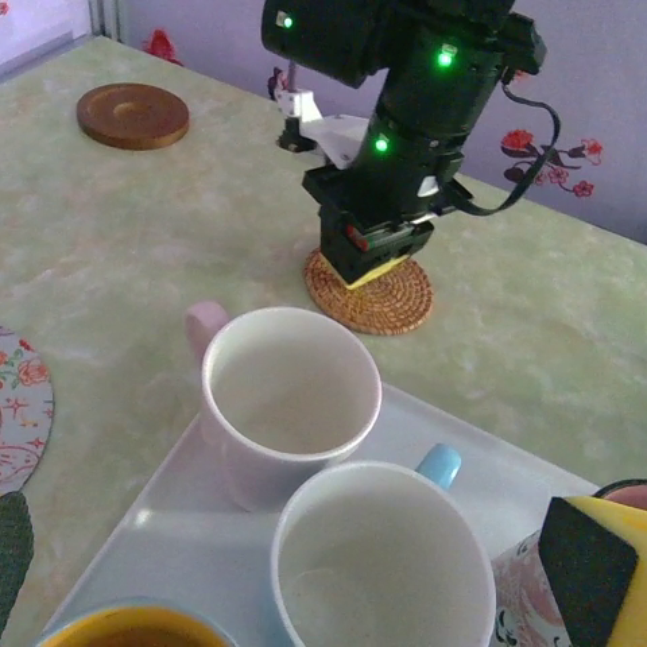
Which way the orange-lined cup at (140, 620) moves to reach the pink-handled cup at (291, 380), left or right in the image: right.
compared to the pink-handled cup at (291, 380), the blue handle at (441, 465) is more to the right in this shot.
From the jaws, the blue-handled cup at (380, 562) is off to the right as seen in the photo.
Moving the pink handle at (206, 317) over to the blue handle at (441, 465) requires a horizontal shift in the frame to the right.
